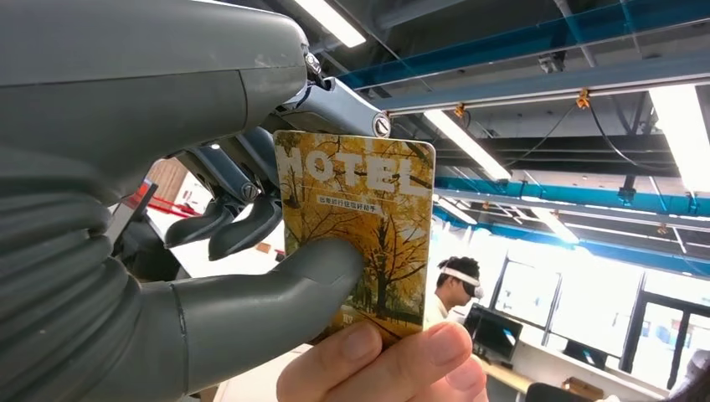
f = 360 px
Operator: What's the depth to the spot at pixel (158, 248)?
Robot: about 37.9 in
